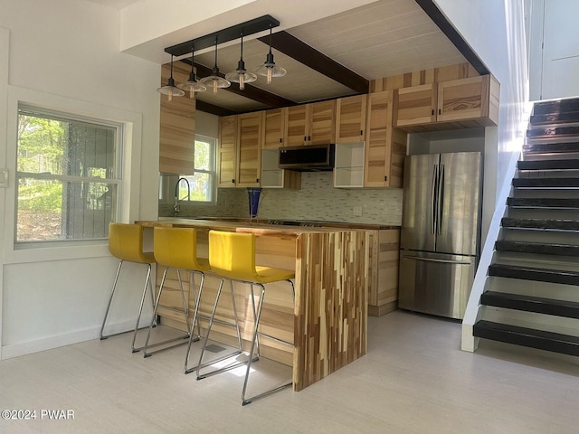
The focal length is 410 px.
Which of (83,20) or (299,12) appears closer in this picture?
(299,12)

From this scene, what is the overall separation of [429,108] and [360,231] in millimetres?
1839

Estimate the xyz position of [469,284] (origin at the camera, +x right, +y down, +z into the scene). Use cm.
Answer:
(177, 66, 406)

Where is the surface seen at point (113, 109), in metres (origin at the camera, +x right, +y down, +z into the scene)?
(-1.42, -0.86, 3.34)

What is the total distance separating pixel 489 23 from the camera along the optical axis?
376cm

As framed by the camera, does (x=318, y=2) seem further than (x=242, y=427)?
Yes

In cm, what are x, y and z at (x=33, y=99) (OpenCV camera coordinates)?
(-177, -81, 287)

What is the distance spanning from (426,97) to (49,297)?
12.3 feet

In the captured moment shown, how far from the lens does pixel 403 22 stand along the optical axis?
319 cm

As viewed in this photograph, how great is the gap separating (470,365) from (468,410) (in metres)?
0.75

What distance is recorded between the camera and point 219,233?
2.43m

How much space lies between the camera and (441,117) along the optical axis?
4.04m

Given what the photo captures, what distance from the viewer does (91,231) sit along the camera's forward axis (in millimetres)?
3377

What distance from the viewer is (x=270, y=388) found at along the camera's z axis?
97.7 inches

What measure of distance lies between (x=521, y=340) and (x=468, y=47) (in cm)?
227

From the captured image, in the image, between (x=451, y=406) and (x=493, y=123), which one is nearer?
(x=451, y=406)

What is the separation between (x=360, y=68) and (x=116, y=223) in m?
2.79

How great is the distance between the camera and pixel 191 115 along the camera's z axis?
4.03 meters

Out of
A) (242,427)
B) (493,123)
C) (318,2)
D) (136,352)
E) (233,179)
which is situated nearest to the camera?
(242,427)

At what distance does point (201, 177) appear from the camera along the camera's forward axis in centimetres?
570

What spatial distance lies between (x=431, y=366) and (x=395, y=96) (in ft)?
8.92

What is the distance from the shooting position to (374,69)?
4242 millimetres

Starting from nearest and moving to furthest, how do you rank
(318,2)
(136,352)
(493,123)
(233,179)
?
(318,2) < (136,352) < (493,123) < (233,179)
